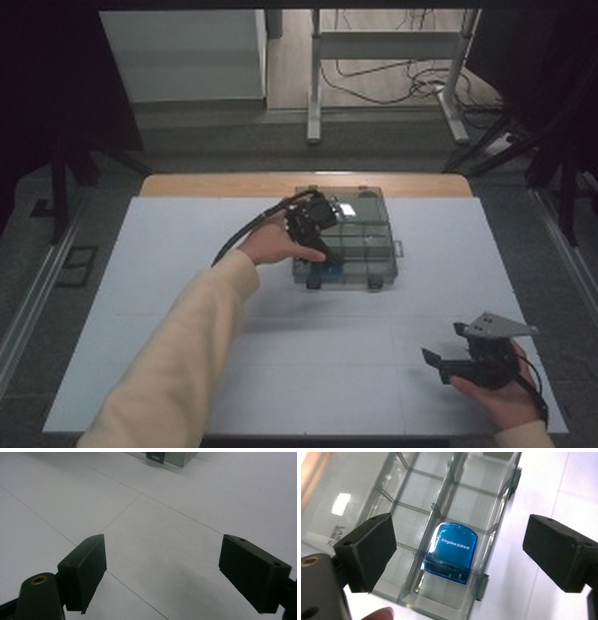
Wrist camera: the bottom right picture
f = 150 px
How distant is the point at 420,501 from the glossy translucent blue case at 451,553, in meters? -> 0.081 m.
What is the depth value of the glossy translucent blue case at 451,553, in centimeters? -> 15.9 cm.
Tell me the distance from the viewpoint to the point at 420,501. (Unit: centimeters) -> 19.4 cm.
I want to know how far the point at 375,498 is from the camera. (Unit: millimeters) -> 198 mm.
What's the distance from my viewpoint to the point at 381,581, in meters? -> 0.181 m.
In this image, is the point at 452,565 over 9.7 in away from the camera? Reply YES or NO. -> NO.
